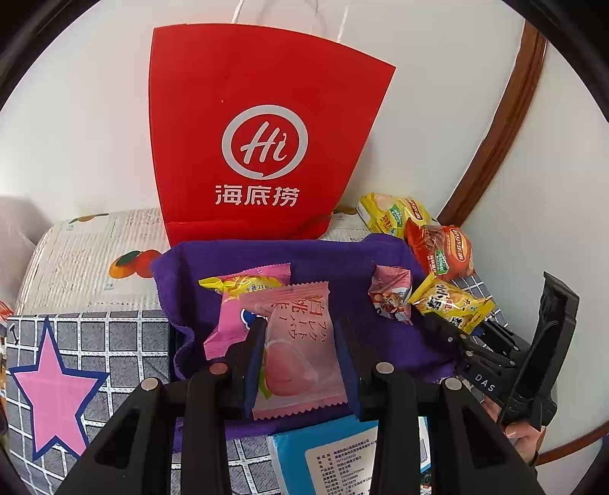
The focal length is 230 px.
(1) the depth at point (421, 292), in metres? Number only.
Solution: 0.217
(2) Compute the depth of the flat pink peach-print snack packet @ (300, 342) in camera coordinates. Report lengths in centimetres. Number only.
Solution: 10.4
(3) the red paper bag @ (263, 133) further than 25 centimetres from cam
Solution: No
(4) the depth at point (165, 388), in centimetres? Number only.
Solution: 6.5
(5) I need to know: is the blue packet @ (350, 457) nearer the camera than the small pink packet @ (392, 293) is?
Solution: Yes
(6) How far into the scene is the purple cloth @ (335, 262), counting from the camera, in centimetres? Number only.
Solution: 31.3
